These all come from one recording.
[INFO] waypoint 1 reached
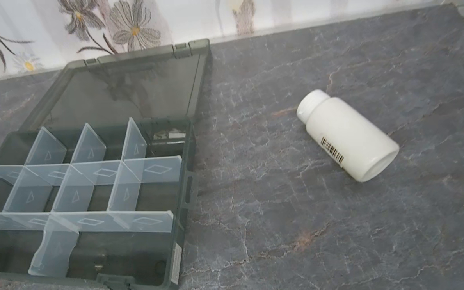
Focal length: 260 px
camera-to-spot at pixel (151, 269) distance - 277 millimeters
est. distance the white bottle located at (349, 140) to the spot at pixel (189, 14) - 369 millimeters
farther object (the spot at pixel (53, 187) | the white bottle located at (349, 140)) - the spot at pixel (53, 187)
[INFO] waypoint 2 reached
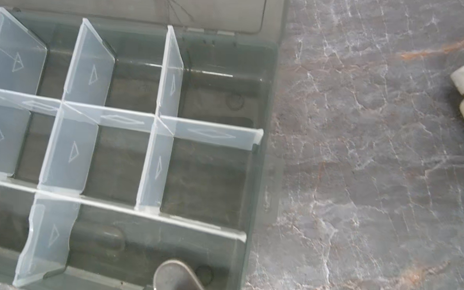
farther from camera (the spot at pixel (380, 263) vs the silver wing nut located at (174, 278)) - the spot at pixel (380, 263)
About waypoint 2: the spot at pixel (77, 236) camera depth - 209 millimeters
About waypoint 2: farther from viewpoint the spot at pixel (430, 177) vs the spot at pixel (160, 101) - the spot at pixel (430, 177)
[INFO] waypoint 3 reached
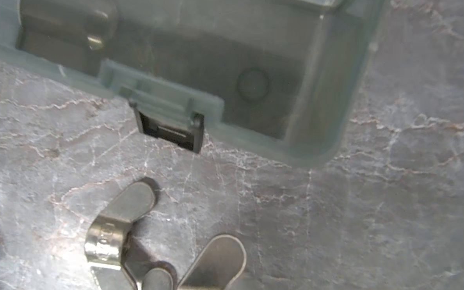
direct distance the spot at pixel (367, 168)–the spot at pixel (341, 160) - 11 millimeters
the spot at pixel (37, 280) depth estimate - 121 millimeters
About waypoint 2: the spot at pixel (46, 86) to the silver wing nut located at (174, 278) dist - 243 millimeters
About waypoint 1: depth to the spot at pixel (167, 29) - 526 millimeters
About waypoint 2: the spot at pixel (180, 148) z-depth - 226 millimeters
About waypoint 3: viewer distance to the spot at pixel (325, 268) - 124 millimeters
